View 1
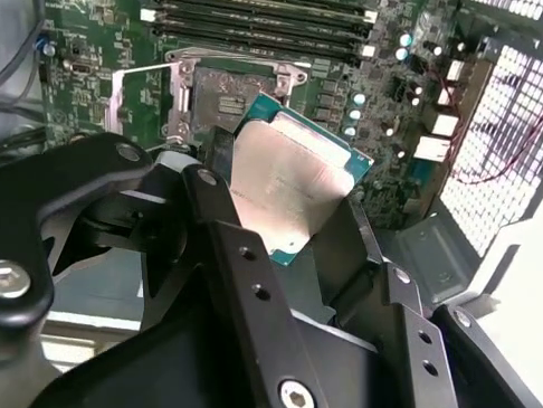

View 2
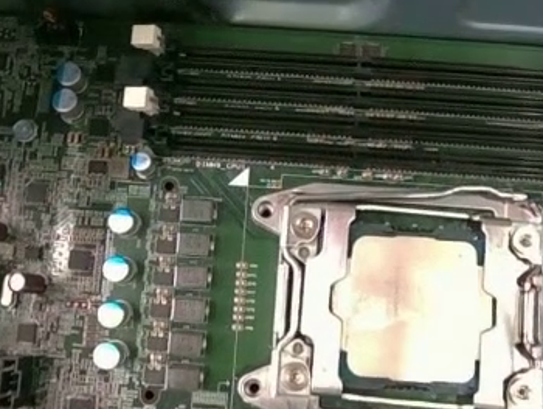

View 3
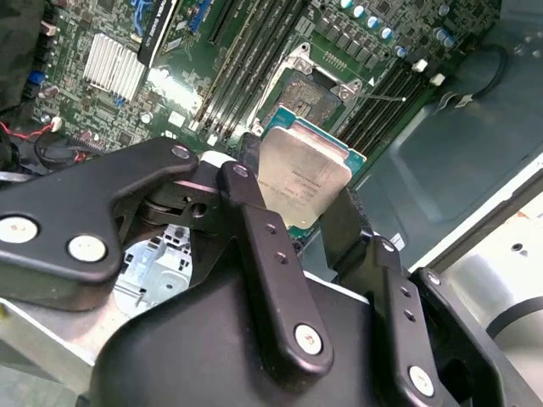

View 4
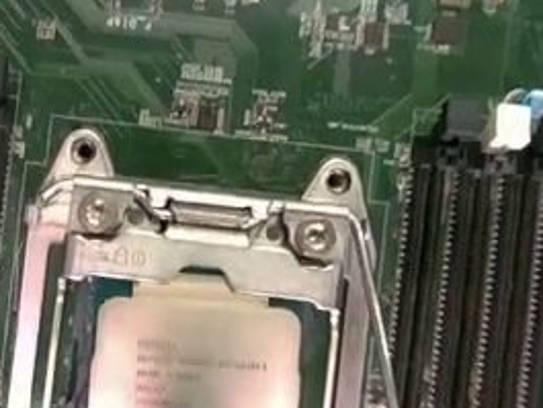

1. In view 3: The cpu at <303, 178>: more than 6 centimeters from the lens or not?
Yes.
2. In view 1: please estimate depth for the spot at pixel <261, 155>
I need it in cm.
The depth is 14.3 centimeters.
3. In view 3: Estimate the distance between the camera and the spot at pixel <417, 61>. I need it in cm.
Maybe 27.1 centimeters.
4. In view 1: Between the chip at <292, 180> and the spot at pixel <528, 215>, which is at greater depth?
The spot at pixel <528, 215> is the more distant one.
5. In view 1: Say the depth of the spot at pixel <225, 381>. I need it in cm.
Around 6.6 centimeters.
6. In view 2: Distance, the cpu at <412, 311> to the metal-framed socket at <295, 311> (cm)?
Somewhere around 3.5 centimeters.
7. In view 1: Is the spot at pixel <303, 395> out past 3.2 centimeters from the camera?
Yes.
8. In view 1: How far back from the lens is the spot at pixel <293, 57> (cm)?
It's roughly 31.8 centimeters from the lens.
